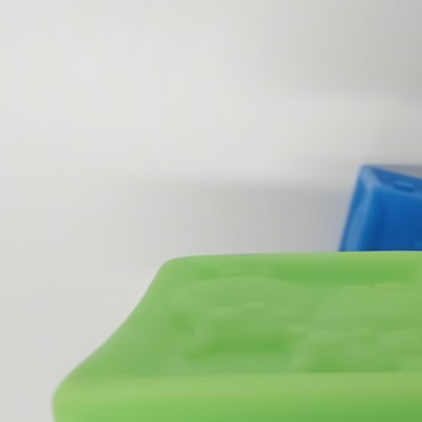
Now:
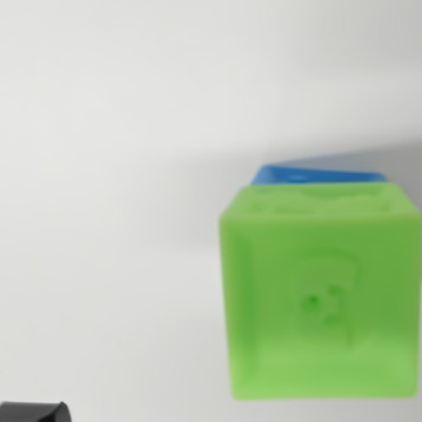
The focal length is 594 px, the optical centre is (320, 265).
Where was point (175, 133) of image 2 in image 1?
[279, 117]
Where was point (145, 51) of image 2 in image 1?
[266, 26]
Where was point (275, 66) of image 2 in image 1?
[398, 65]
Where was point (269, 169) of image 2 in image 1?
[372, 171]
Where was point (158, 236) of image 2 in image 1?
[238, 221]
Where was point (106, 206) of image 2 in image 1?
[190, 180]
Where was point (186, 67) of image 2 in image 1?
[305, 50]
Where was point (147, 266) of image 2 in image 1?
[220, 250]
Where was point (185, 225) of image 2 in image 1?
[269, 213]
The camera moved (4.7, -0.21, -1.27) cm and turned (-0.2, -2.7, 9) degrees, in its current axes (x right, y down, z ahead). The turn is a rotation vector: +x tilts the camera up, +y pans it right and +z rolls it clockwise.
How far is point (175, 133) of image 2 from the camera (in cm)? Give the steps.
Match in image 1: (279, 117)
Lens distortion: small
With the camera's turn undone = (279, 117) rotated by (0.2, 2.7, -9) degrees = (284, 121)
Disparity in x = 284 - 175 = 109 px
Pixels from centre = 284 - 320 = -36 px
Depth = (focal length * move right - pixels from centre * move ahead) / disparity = (594 * 4.7 - (-36) * (-1.27)) / 109 = (2791.8 - 45.72) / 109 = 2746.08 / 109 = 25.2 cm
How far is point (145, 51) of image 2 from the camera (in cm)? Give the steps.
Match in image 1: (266, 26)
Lens distortion: small
With the camera's turn undone = (266, 26) rotated by (0.2, 2.7, -9) degrees = (257, 34)
Disparity in x = 257 - 145 = 112 px
Pixels from centre = 257 - 320 = -63 px
Depth = (focal length * move right - pixels from centre * move ahead) / disparity = (594 * 4.7 - (-63) * (-1.27)) / 112 = (2791.8 - 80.01) / 112 = 2711.79 / 112 = 24.2 cm
